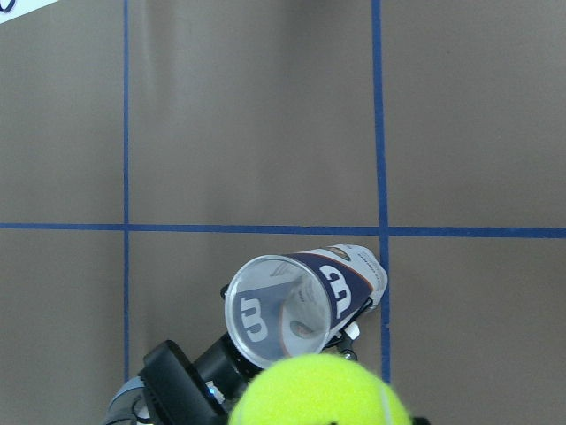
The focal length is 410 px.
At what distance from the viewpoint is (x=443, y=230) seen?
1.376 ft

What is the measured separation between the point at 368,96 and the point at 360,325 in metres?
0.26

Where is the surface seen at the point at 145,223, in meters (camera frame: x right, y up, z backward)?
(-0.207, -0.019, -0.615)

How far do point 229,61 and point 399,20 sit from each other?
225 millimetres

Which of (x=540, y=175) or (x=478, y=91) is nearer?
(x=540, y=175)

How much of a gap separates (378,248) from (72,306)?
532 millimetres

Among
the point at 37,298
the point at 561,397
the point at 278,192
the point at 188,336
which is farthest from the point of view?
the point at 37,298

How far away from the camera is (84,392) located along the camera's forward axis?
2.194 feet

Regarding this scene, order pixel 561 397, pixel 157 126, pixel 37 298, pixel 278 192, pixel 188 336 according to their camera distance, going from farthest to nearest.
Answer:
pixel 37 298, pixel 157 126, pixel 188 336, pixel 278 192, pixel 561 397

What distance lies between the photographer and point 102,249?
2.157ft

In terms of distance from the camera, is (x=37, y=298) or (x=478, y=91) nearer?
(x=478, y=91)

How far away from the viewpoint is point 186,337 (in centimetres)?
57.3

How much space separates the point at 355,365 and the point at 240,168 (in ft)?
1.41

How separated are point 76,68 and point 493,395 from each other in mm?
763

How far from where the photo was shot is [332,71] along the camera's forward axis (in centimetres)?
48.1

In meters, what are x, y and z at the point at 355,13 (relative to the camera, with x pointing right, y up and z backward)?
(0.084, 0.227, -0.470)

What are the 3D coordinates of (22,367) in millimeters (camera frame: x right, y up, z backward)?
(-479, -287, -747)

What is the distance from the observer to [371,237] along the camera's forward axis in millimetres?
454

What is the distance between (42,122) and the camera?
0.74 metres

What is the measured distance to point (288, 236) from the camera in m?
0.50

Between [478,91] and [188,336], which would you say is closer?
[478,91]

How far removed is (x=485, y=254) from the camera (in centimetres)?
40.1

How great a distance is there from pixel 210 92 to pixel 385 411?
20.27 inches
